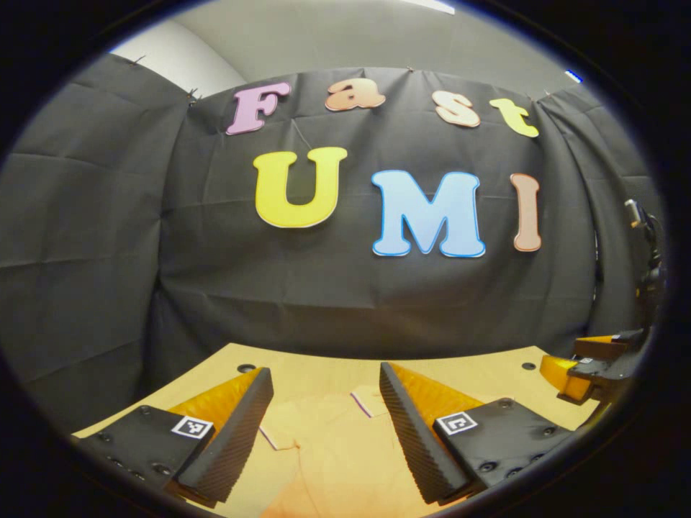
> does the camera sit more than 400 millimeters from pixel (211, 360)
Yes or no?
yes
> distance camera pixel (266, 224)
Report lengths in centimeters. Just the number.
77.6
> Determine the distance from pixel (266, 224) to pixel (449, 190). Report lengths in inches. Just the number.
25.8
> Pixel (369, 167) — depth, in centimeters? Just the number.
74.8
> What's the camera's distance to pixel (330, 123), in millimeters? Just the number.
744
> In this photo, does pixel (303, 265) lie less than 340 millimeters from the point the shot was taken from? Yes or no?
no
